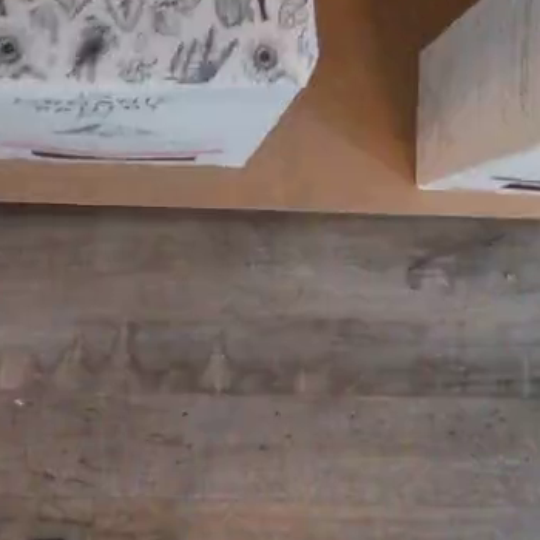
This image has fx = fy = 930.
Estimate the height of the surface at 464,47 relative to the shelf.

2.9 inches

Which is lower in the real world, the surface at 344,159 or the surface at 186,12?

the surface at 344,159

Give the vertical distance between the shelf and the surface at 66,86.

7.0 inches

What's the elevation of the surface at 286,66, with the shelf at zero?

7.2 inches

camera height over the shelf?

17.1 inches

